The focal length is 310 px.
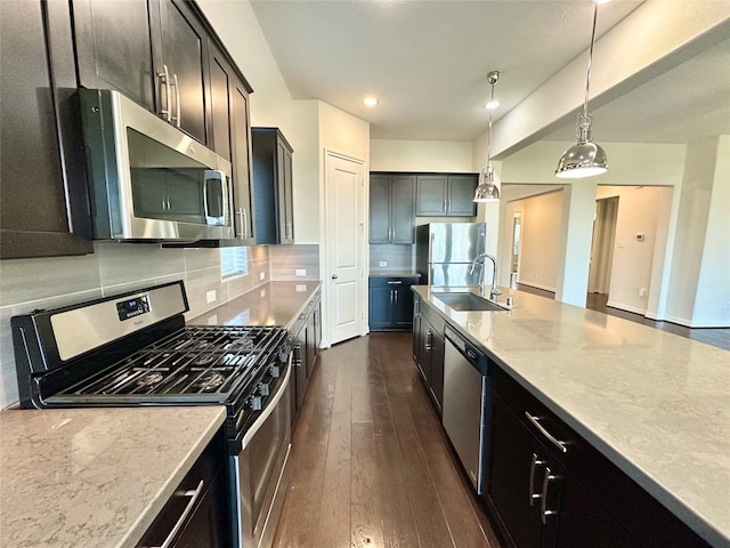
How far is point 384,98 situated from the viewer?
11.6 feet

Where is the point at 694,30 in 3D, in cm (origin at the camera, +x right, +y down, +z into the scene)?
(177, -131, 169)

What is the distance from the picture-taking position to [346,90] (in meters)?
3.38

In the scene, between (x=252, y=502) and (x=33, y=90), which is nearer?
(x=33, y=90)

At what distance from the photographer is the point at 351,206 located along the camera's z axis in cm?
416

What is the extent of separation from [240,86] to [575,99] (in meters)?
2.69

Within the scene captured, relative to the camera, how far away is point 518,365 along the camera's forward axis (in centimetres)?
123

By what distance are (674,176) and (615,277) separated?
7.12ft

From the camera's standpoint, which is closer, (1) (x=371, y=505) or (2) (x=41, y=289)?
(2) (x=41, y=289)

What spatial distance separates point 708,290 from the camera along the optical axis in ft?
15.8

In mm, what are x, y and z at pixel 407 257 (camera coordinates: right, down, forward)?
(735, -284, 5379)

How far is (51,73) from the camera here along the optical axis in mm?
765

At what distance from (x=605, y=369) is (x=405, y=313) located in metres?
3.66

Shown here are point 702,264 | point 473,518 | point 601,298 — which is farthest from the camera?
point 601,298

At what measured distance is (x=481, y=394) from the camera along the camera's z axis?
1542 mm

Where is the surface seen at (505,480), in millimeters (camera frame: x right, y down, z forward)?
(608, 888, 1351)

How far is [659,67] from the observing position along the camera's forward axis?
6.51 ft

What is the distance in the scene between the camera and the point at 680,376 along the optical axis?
111 cm

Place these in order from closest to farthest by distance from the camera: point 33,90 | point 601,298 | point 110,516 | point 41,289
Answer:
point 110,516 → point 33,90 → point 41,289 → point 601,298

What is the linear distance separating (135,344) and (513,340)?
5.51 feet

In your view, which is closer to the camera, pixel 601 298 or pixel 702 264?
pixel 702 264

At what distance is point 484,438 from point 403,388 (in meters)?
1.43

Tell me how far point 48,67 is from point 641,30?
3016mm
